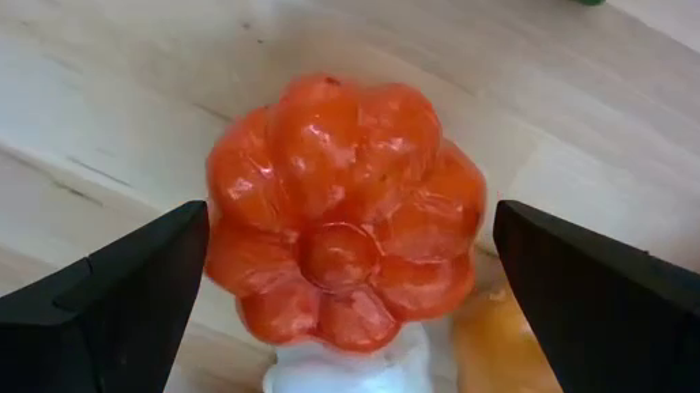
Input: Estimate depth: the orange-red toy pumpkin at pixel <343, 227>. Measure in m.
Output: About 0.102 meters.
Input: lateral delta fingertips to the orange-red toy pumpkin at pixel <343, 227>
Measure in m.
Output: 0.005 meters to the left.
